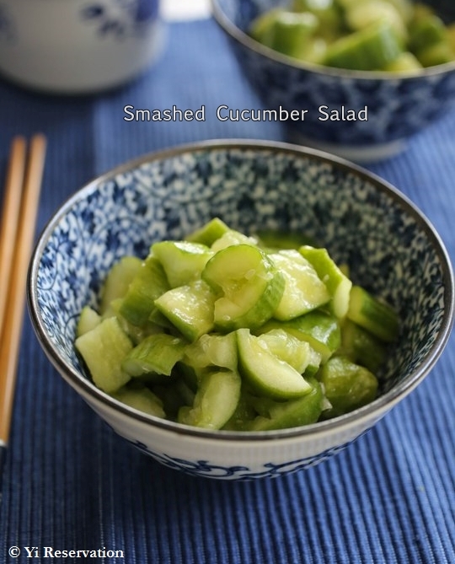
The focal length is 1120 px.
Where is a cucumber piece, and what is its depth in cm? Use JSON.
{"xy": [243, 287], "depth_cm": 37.6}
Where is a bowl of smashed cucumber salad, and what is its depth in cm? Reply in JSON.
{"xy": [240, 303], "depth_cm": 37.3}
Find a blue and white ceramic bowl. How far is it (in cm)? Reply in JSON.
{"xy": [243, 206], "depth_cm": 45.7}
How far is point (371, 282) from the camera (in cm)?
43.9
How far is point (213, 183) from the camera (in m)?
0.45
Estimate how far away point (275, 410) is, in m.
0.37
